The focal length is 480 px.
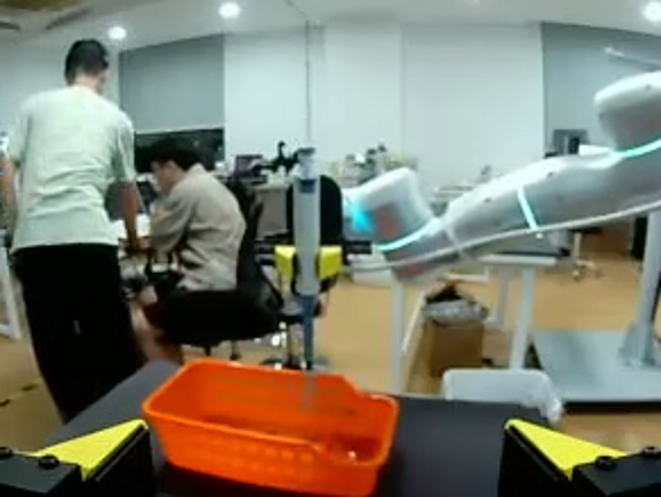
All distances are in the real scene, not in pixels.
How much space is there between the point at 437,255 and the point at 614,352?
209.5cm

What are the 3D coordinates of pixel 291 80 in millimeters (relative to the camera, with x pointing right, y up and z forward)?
(-438, 1931, 5294)

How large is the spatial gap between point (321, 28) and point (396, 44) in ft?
3.044

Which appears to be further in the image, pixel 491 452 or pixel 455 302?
pixel 455 302

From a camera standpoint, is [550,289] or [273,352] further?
[550,289]

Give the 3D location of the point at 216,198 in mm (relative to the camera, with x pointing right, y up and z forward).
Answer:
(-459, 203, 1910)

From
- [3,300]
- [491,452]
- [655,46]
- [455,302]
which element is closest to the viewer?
[491,452]

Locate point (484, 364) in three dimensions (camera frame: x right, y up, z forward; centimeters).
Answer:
(80.3, -60.0, 236.7)

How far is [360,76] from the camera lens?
4.972 metres

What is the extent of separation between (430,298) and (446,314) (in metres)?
0.282

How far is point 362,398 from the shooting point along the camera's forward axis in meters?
0.610

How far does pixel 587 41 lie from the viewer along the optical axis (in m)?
4.423

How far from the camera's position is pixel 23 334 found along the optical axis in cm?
271.6

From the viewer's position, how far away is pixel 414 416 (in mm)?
672

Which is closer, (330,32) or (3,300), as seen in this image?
(3,300)

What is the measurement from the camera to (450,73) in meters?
4.834

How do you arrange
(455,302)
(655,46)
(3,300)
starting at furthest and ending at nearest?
(655,46), (3,300), (455,302)

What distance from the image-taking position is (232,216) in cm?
194.0

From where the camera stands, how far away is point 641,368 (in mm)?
1985

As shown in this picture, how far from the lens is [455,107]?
4.907 m

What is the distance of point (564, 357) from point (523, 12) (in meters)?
3.685

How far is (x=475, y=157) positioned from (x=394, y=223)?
4.622 meters

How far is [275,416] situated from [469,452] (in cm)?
27.0
